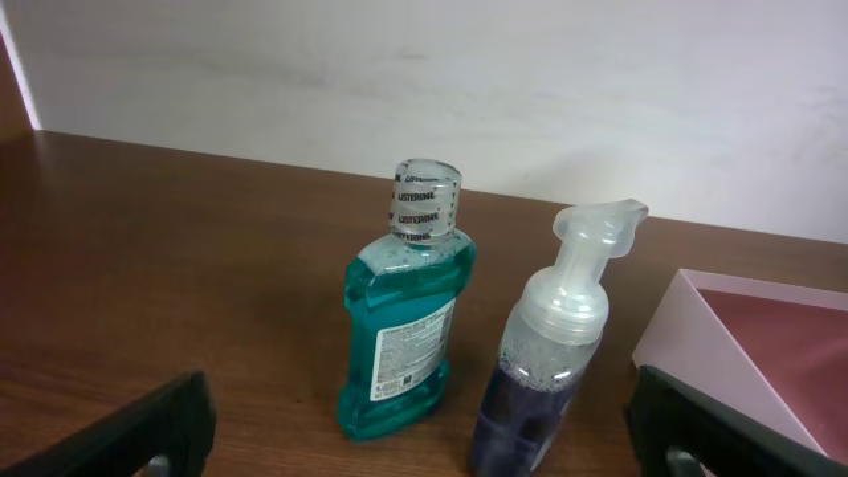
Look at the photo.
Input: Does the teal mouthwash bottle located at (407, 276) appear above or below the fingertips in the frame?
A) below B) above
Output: B
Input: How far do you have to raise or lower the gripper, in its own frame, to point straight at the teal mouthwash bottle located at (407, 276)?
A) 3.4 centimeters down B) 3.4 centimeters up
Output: A
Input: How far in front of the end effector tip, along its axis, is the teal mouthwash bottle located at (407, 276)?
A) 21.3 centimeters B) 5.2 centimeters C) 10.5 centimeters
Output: C
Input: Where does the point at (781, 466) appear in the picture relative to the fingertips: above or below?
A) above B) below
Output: B
